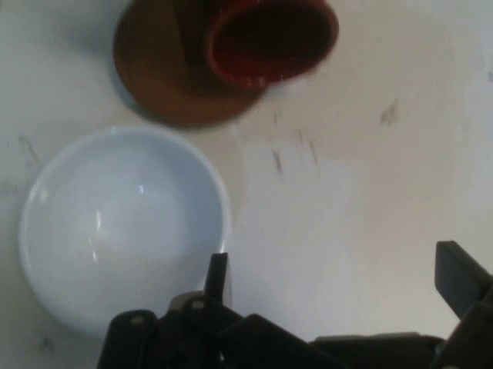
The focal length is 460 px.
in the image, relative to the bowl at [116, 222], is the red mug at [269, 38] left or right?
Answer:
right
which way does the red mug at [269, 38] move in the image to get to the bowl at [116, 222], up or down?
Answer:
down
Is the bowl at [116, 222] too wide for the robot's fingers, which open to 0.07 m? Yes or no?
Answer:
Yes
